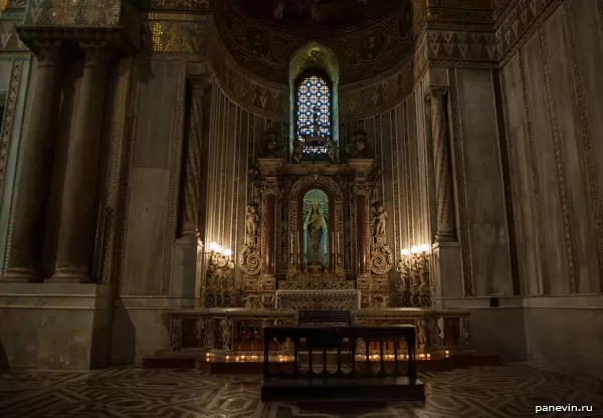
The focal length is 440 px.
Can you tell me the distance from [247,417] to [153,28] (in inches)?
355

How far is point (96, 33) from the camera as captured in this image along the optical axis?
9.23m

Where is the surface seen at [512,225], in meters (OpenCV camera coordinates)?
(4.65, 0.37, 9.65)

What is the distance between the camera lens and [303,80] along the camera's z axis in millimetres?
15102

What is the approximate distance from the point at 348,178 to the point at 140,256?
22.7ft

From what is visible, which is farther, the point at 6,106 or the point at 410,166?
the point at 410,166

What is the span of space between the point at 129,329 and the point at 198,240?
2239 millimetres

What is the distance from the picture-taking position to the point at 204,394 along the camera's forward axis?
5.61 m

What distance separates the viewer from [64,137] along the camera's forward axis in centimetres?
945

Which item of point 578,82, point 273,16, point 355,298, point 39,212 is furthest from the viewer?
point 273,16

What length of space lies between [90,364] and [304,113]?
9.90 m

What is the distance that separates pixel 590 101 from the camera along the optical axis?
720cm

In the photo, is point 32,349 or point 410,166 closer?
point 32,349

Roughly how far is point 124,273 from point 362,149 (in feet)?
25.5

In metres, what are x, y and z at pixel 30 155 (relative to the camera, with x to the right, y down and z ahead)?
(-5.57, -1.11, 8.99)

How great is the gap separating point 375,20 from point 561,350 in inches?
435

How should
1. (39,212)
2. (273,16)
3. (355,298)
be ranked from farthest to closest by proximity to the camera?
(273,16), (355,298), (39,212)

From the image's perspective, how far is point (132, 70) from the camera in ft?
32.5

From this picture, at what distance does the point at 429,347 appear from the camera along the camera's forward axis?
809 cm

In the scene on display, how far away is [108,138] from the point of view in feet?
31.2

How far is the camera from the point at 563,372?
24.5 ft

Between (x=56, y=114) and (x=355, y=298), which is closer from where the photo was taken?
(x=56, y=114)

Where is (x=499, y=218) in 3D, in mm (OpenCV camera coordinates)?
(4419, 213, 9734)
